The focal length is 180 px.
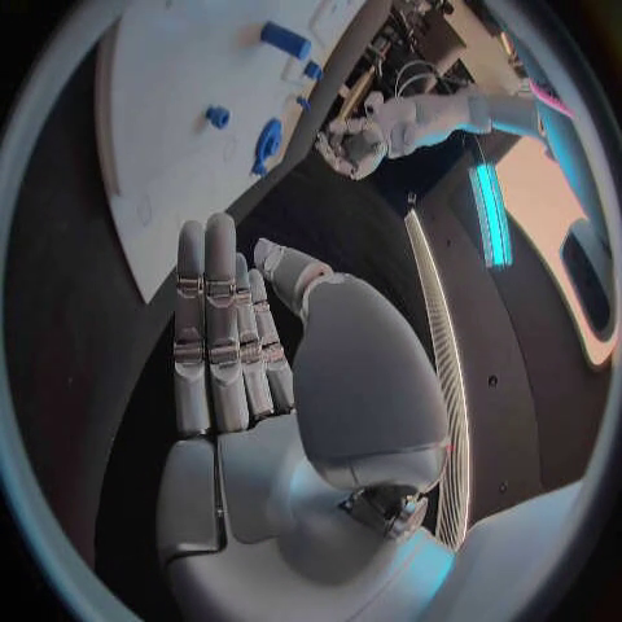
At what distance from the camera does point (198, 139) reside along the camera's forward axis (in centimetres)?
9.9

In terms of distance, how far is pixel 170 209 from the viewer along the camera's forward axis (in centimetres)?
11.6

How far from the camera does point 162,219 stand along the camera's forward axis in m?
0.113

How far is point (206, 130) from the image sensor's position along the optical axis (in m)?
0.100
